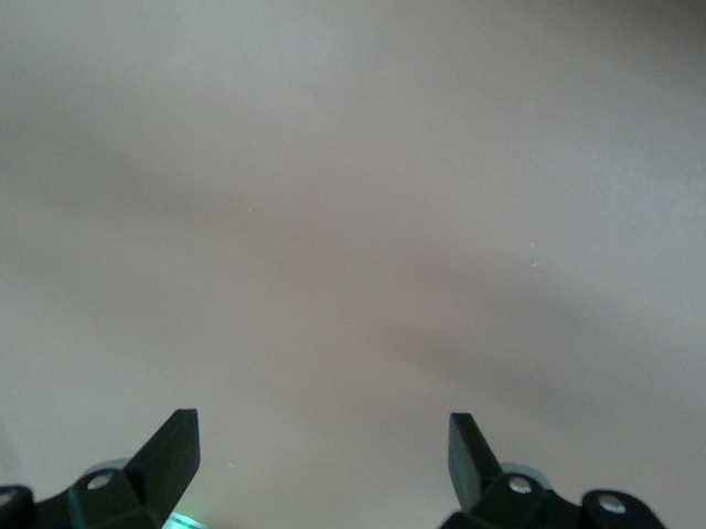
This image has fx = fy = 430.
What's the depth to the spot at [480, 417] in inches? Answer in a sentence.
The image puts the spot at [480, 417] at a depth of 20.6 inches.

How much distance separates the camera from the spot at [332, 489] in inches? Answer in a sentence.
As far as I can tell, the spot at [332, 489] is 22.5 inches from the camera.

Give the depth of the spot at [520, 250] relative to the camera. In inches, please. Answer in a sentence.
Relative to the camera, the spot at [520, 250] sits at a depth of 18.5 inches.

What's the range from the camera to the spot at [321, 171] in inches? Answer in a sentence.
In camera coordinates, the spot at [321, 171] has a depth of 18.3 inches.

Calculate the distance from the spot at [332, 489] to the spot at [375, 254]. In inches, please. Answer in a sentence.
The real-world distance between the spot at [332, 489] and the spot at [375, 254] is approximately 13.1 inches.

Distance of the spot at [492, 241] relative to the spot at [321, 171] in inches? Answer in a sentence.
The 3D distance between the spot at [321, 171] and the spot at [492, 241] comes to 8.0 inches.

Estimate the distance that separates the spot at [496, 115] and the spot at [520, 250]. In inches, please. Answer in a sentence.
Going straight from the spot at [496, 115] to the spot at [520, 250] covers 5.8 inches.

please estimate depth for the spot at [496, 115]
In inches, please. Tell me briefly.
The spot at [496, 115] is at a depth of 17.1 inches.

